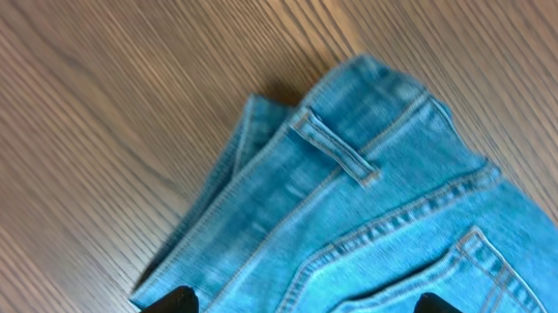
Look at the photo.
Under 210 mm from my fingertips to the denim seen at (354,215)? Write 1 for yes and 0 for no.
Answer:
1
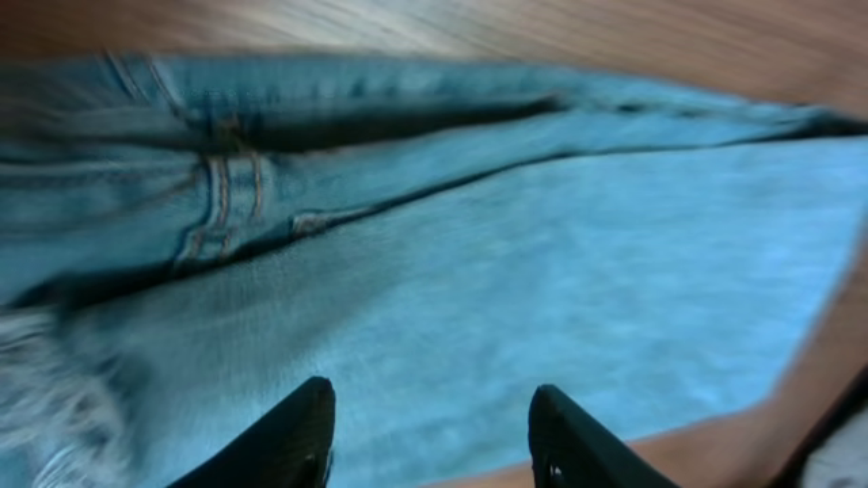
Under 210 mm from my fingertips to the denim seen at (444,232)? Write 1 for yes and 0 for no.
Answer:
1
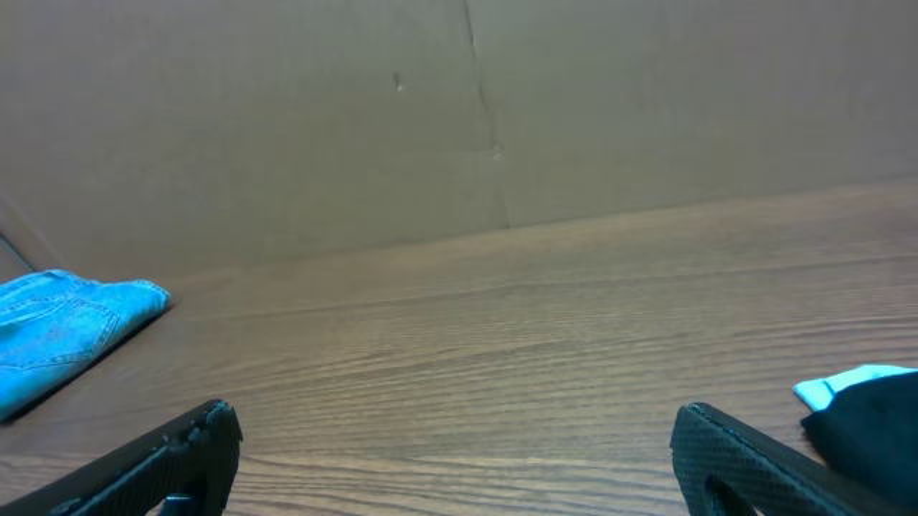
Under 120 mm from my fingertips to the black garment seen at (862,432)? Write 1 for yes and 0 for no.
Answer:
0
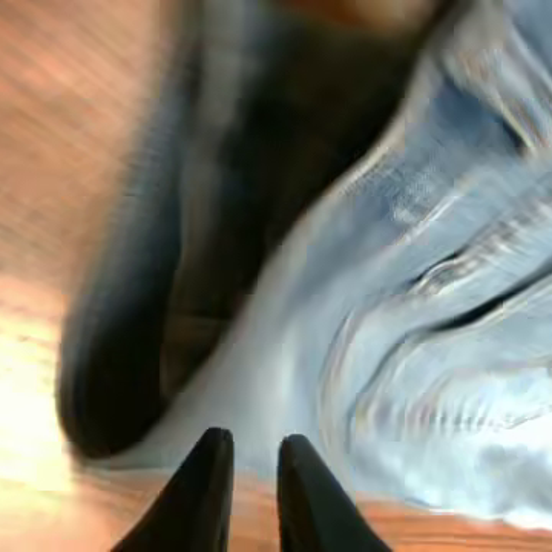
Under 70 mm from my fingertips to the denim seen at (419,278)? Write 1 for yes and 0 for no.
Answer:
0
